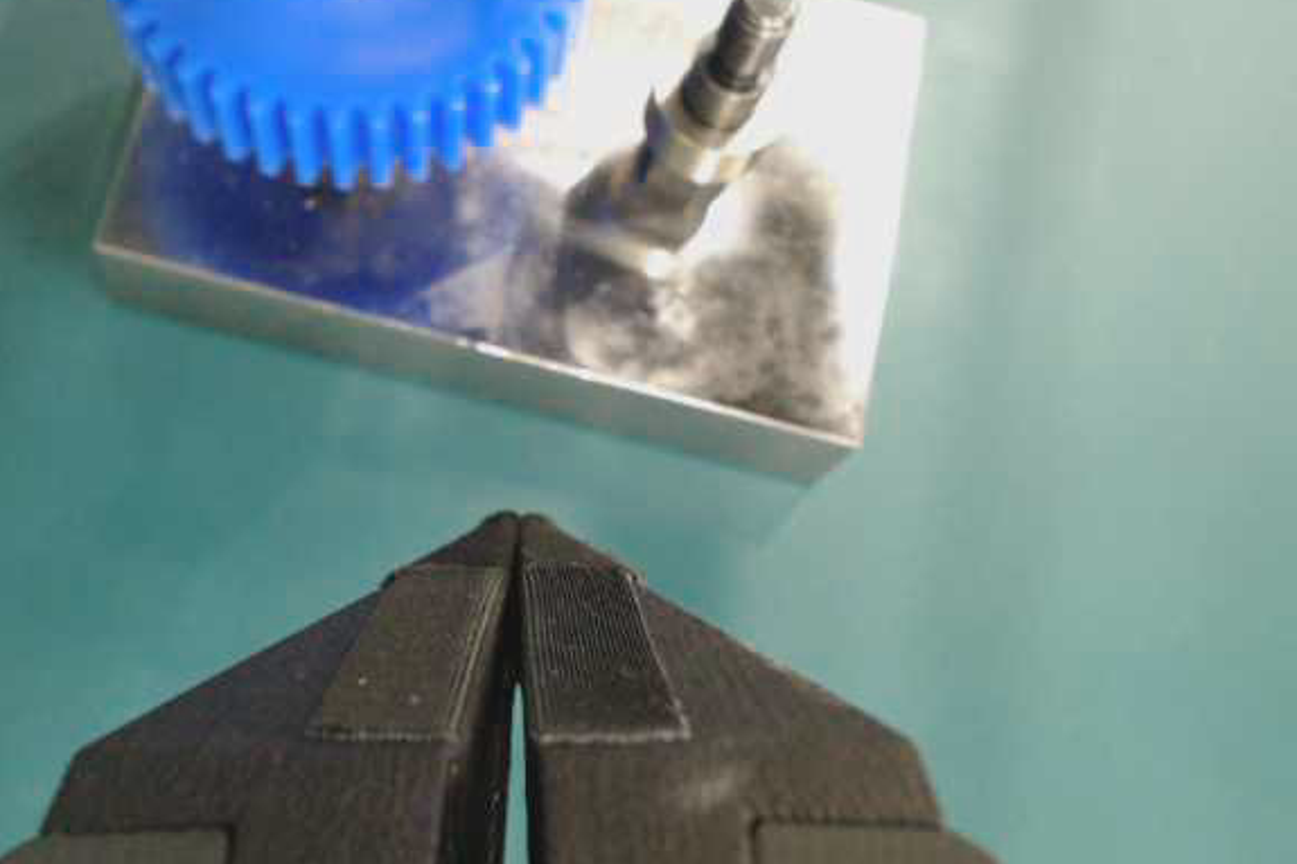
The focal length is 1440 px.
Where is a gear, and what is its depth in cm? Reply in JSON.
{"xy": [312, 77], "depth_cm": 22.0}
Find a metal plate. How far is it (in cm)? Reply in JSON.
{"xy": [738, 359], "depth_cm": 27.4}
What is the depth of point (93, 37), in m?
0.29
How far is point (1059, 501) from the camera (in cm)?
30.0
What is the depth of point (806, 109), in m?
0.29
